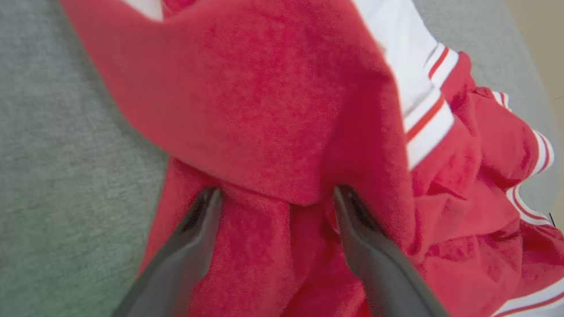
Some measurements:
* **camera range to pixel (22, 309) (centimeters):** 7.0
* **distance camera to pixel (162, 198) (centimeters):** 9.3
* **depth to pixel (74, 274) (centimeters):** 7.7
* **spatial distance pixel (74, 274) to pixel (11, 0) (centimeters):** 9.0
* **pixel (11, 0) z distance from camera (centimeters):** 8.3
